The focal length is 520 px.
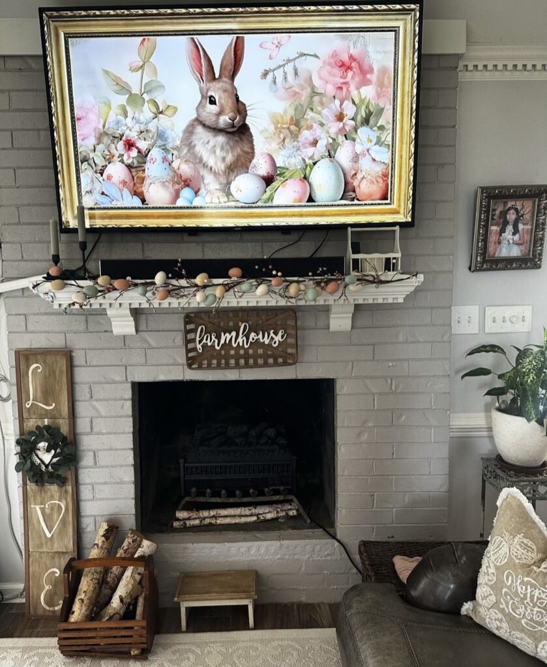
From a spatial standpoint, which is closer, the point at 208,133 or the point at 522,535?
the point at 522,535

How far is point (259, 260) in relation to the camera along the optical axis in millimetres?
1874

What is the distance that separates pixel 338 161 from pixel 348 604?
1.45 m

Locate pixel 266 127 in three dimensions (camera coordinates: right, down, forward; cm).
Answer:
(-3, -72, 181)

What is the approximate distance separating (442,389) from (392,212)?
0.73m

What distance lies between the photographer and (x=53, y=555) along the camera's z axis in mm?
2053

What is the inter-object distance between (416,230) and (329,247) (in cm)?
34

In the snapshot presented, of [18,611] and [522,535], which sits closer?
[522,535]

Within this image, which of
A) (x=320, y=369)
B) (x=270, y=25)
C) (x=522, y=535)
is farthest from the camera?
(x=320, y=369)

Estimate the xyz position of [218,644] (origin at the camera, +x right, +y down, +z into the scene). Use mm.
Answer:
(-201, 1142, 1893)

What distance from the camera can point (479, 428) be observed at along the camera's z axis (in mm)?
2182

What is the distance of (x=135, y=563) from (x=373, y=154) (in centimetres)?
169

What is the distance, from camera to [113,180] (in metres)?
1.84

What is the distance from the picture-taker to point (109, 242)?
1954 mm

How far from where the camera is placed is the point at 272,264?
6.09ft

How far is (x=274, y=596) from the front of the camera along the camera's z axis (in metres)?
2.13

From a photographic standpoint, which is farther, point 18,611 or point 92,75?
point 18,611

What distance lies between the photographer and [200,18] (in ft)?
5.62

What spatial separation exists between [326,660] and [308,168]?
174 cm

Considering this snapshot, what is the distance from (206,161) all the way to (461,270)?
3.61 feet

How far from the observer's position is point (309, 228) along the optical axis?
188 centimetres

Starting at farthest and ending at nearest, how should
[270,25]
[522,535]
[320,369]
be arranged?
[320,369] → [270,25] → [522,535]

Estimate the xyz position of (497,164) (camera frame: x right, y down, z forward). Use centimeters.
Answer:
(89, -67, 205)
